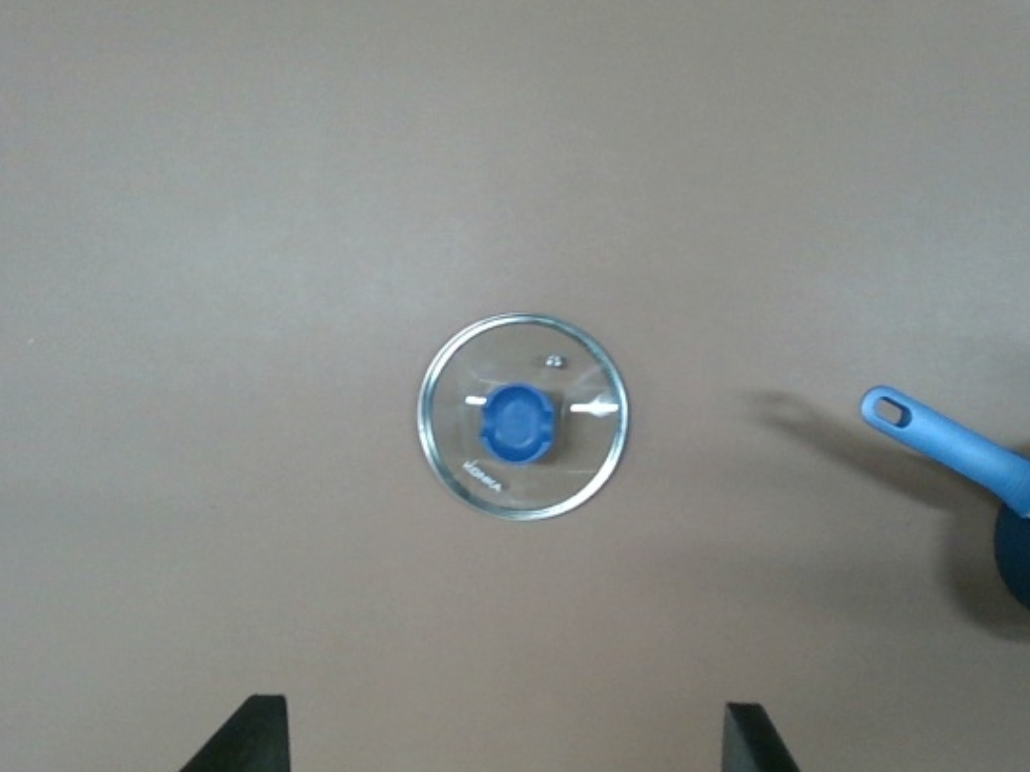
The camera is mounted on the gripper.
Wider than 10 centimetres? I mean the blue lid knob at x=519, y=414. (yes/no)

no

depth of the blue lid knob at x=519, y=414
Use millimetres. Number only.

562

